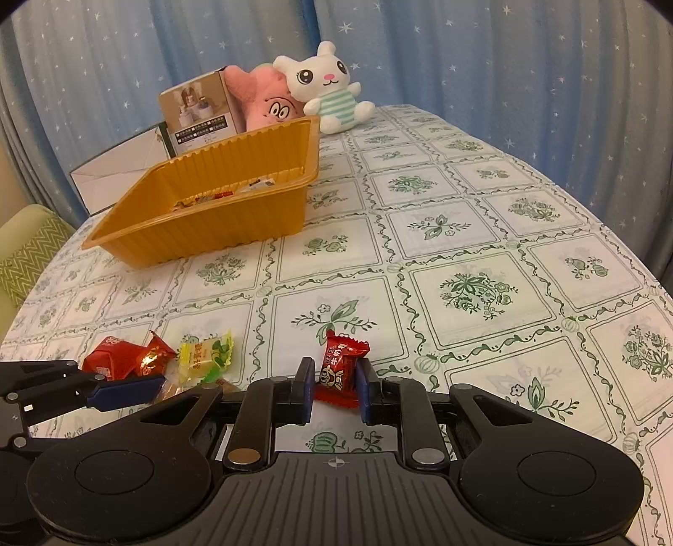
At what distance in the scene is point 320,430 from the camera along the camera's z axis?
15.3 centimetres

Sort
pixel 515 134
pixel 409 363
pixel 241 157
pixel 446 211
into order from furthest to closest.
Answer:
pixel 515 134 → pixel 241 157 → pixel 446 211 → pixel 409 363

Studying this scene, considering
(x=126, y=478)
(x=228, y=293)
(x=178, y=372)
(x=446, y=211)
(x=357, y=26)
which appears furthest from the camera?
(x=357, y=26)

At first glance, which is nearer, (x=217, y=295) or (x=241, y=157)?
(x=217, y=295)

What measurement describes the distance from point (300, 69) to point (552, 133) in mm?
693

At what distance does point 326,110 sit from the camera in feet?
1.59

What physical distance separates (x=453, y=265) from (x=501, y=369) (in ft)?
0.31

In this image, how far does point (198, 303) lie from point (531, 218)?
30.8 centimetres

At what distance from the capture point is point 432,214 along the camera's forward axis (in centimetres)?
27.6

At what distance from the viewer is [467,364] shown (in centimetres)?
16.2

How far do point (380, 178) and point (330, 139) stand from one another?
0.688 feet

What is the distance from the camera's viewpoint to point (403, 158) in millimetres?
375

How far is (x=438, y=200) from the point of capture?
0.29 meters

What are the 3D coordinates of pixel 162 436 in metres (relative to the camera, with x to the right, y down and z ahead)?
(-0.039, 0.033, 0.058)

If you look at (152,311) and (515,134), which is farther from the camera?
(515,134)

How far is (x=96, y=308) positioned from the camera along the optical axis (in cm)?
28.4

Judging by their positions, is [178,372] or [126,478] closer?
[126,478]

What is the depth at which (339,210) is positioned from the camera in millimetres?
313

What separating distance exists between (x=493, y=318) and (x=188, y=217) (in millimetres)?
258

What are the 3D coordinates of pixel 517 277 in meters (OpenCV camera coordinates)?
(0.130, -0.009, 0.199)

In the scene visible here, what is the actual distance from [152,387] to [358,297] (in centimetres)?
15.4

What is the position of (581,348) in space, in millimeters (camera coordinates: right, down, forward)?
(150, 35, 146)

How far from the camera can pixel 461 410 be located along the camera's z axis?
2.98 inches
